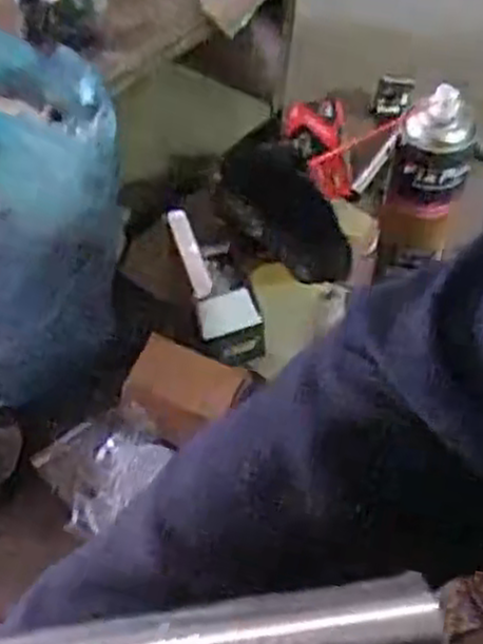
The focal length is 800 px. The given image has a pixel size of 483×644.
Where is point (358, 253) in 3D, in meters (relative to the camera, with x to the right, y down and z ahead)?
(0.126, -0.069, 0.895)

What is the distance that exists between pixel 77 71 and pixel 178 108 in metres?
0.282

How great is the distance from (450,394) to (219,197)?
520mm

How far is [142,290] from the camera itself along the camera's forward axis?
2.825ft

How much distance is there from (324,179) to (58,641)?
79.2 cm

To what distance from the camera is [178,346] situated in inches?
28.32

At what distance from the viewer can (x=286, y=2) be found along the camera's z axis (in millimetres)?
829

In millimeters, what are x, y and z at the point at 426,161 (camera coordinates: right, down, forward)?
(151, -126, 685)

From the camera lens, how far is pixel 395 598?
0.387ft

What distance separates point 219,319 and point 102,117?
212 mm

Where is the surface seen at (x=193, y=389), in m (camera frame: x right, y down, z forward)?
(-0.042, 0.060, 0.688)

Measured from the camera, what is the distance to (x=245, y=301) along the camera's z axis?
0.721 meters

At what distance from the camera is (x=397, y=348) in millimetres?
252

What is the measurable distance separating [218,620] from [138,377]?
56.7cm

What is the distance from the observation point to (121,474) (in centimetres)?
64.9

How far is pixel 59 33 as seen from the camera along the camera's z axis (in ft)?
2.419

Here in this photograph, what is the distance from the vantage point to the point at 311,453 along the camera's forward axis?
25.2 cm
